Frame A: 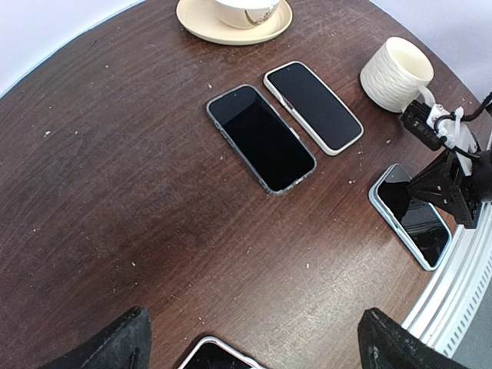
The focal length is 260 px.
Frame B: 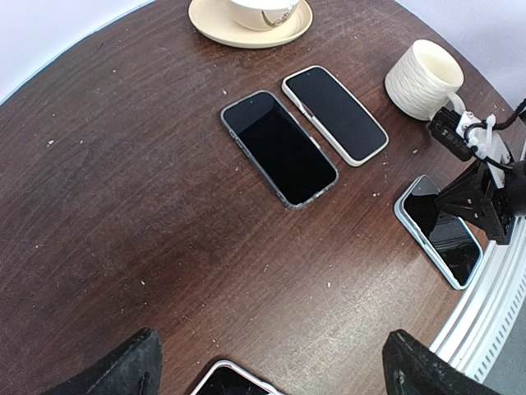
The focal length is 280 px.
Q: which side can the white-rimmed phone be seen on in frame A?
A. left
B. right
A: B
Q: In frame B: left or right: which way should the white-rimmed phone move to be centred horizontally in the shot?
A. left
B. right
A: A
